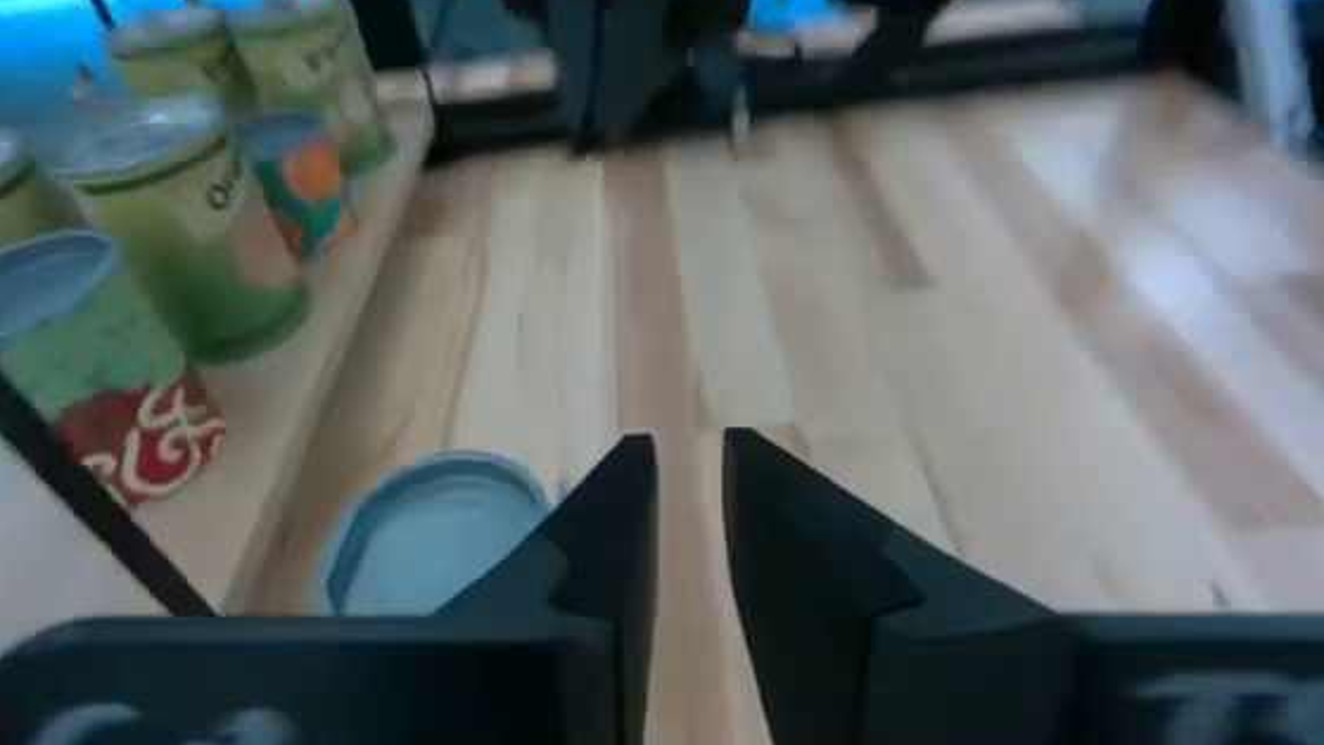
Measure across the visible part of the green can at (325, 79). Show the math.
Real size ≈ 6.5 cm
Edges: (261, 101), (369, 65)
Apparent size = √((369 − 261)² + (101 − 65)²) = 114 px
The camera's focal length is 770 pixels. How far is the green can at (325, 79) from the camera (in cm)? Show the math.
Depth = focal length × real size / apparent size = 770 × 6.5 / 114 = 43.9 cm
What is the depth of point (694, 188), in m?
0.501
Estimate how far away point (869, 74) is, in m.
0.552
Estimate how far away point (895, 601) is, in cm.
6.1
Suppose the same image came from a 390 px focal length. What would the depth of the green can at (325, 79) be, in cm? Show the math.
Depth = focal length × real size / apparent size = 390 × 6.5 / 114 = 22.2 cm
